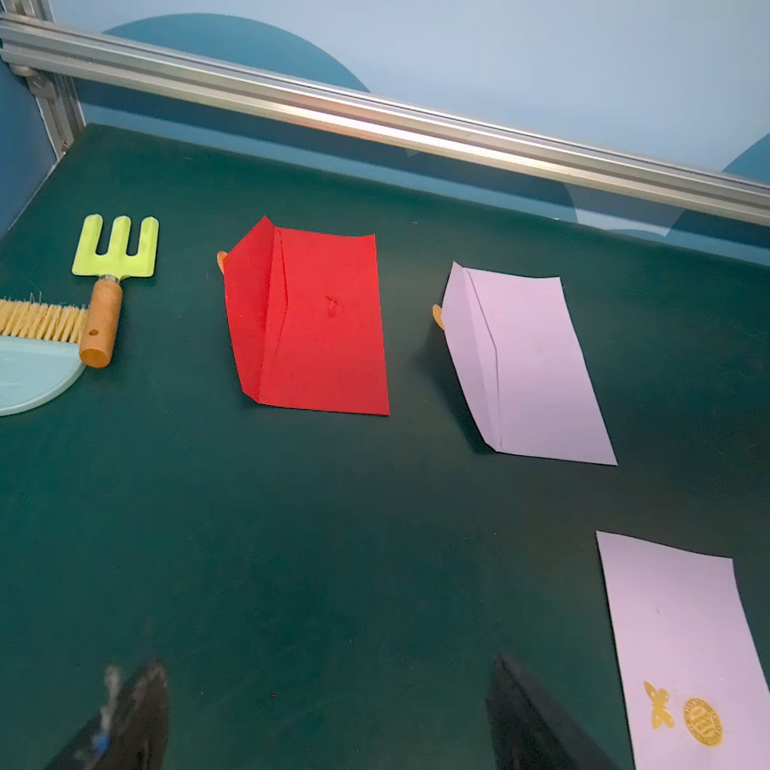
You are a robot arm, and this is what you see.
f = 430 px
Question: Leaving out the nearer of the purple envelope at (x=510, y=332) and the gold seal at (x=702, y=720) to the camera, is the purple envelope the one left?
Answer: Yes

Question: Which sideways error, right or left from the camera's view, does the gripper have when the gold emblem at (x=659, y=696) is the reference?
Answer: Left

Question: To pan the camera from the purple envelope toward the gold emblem, which way should it not turn, left or right?
Answer: Left

Question: Would you agree or disagree with calling it a mistake to say the purple envelope is right of the gripper from the camera's view?
Answer: Disagree

Question: Which side of the image, right or left, is farther from the gold seal?
Answer: Left

Question: Suppose a sheet of paper hides the photo's right half. Would most of the gold seal be hidden?
Answer: Yes

